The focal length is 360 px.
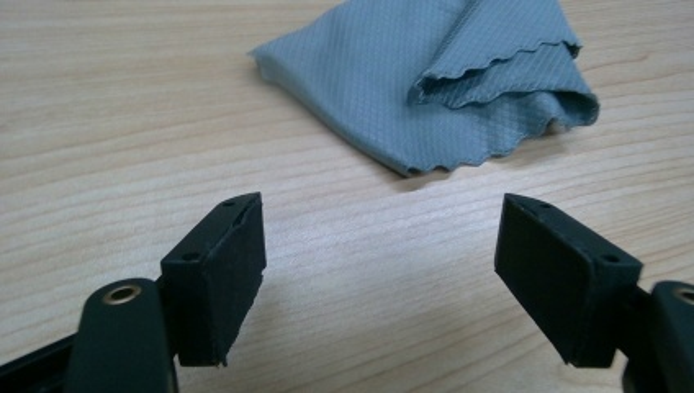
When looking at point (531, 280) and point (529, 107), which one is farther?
point (529, 107)

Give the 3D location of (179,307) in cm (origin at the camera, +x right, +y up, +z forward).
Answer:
(-3.2, -2.1, 6.6)

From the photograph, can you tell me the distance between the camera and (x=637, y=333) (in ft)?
0.206

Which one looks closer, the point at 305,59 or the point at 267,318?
the point at 267,318

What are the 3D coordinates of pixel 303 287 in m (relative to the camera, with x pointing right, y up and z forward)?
(-0.014, -0.029, 0.115)

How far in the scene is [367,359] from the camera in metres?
0.105

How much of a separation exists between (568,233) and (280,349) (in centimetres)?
8.2

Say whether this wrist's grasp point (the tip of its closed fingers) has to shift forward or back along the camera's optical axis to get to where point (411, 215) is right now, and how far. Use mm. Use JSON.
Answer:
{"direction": "forward", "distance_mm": 19}

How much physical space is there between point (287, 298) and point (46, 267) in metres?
0.076

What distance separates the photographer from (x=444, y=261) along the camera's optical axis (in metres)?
0.124

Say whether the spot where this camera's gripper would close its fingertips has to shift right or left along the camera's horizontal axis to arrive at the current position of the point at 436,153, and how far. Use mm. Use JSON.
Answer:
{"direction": "right", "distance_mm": 26}

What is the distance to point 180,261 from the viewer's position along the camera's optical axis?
0.065 metres

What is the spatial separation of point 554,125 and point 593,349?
12.6cm

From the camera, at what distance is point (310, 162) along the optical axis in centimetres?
14.1

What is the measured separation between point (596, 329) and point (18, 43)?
23.9cm

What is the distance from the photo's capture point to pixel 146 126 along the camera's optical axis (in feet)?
0.471

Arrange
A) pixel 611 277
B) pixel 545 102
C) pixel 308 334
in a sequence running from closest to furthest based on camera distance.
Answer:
1. pixel 611 277
2. pixel 308 334
3. pixel 545 102

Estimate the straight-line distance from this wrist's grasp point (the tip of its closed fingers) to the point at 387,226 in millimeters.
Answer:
17

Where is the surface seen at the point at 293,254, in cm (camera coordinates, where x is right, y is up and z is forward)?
(-1.8, -2.0, 12.1)

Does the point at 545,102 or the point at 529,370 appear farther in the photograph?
the point at 545,102

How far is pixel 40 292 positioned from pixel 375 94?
0.137 meters

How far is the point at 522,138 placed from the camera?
148 millimetres

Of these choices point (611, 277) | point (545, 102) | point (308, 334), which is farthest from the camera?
point (545, 102)

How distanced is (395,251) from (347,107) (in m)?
0.064

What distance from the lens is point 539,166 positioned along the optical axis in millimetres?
151

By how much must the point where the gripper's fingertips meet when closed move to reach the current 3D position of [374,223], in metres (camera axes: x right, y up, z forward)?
(0.000, -0.002, 0.016)

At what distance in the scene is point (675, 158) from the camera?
161mm
